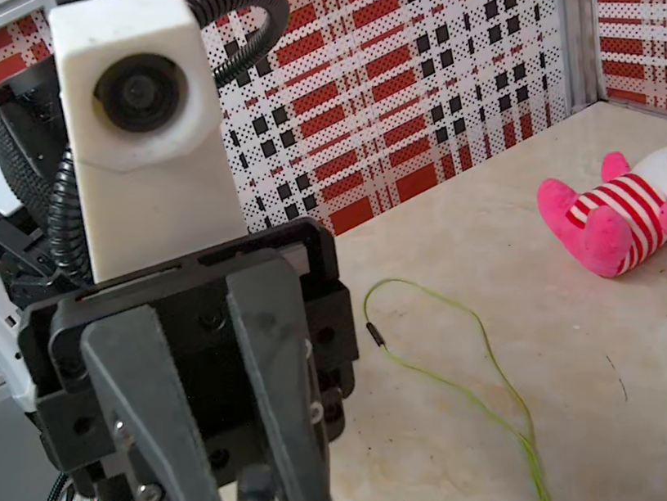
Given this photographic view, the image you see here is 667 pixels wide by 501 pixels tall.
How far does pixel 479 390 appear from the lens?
1.721ft

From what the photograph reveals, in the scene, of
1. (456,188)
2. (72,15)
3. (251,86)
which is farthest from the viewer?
(456,188)

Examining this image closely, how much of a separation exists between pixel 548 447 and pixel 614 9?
0.630 meters

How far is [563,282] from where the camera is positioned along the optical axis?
60.5cm

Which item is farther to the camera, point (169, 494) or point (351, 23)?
point (351, 23)

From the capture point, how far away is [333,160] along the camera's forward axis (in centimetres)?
83.8

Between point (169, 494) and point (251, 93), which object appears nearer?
point (169, 494)

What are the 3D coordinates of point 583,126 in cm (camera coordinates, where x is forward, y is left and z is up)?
(84.5, -34.6, 16.5)

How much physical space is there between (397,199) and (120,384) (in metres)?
0.805

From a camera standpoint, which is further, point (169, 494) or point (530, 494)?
point (530, 494)

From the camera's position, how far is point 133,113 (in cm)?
13.1

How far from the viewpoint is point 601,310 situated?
56.3cm

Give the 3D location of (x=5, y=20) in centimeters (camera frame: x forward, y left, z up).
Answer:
(57.5, 37.6, 24.6)

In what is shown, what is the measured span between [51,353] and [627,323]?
522mm

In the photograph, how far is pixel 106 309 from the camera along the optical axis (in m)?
0.151

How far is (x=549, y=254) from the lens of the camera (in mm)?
646

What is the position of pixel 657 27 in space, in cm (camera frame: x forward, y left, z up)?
(79.6, -41.7, 27.4)

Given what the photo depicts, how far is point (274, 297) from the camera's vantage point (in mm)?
154

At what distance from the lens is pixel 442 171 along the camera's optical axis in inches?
36.38

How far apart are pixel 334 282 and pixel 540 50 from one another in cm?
82.3

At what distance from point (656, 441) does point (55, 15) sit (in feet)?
1.571

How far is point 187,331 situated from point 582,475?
15.07 inches

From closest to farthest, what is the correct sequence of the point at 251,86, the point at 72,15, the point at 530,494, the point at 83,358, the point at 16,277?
1. the point at 72,15
2. the point at 83,358
3. the point at 16,277
4. the point at 530,494
5. the point at 251,86
